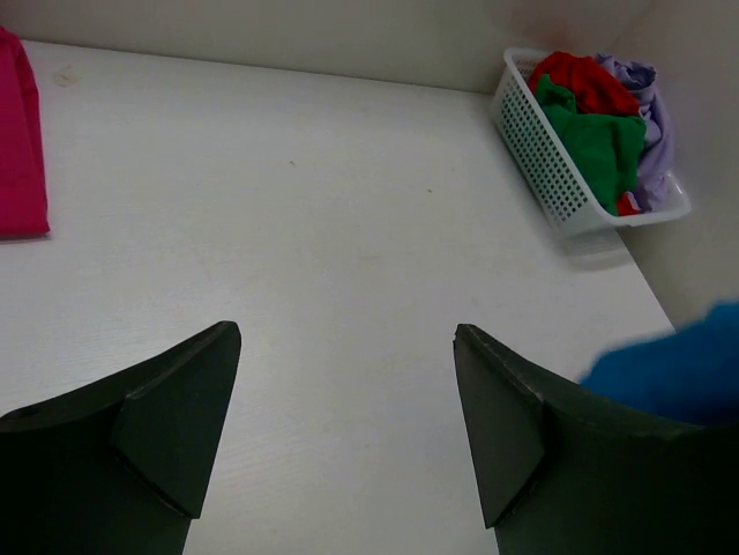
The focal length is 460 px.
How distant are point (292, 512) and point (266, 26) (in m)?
0.567

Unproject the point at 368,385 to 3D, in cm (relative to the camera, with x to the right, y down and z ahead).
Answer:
(0.9, 11.0, 48.2)

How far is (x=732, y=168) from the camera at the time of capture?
2.455 ft

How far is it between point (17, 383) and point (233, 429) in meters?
0.175

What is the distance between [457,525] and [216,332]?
0.418m

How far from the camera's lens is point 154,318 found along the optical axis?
1.390 feet

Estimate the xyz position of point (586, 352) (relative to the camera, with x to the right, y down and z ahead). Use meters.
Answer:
(0.321, 0.100, 0.641)

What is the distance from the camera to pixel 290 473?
41.2cm

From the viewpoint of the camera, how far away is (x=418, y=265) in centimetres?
58.6

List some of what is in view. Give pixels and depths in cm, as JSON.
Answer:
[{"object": "white basket", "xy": [543, 174], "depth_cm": 71.2}]

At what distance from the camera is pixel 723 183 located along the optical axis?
76.0 centimetres

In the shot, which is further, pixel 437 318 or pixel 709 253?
pixel 709 253

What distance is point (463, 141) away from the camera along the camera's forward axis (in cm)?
74.3

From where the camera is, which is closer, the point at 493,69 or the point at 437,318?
the point at 437,318

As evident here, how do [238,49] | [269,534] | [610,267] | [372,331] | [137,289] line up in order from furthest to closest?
[610,267]
[238,49]
[372,331]
[137,289]
[269,534]

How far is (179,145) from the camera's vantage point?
20.46 inches

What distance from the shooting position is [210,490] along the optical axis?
14.96 inches

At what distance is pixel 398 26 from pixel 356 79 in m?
0.099
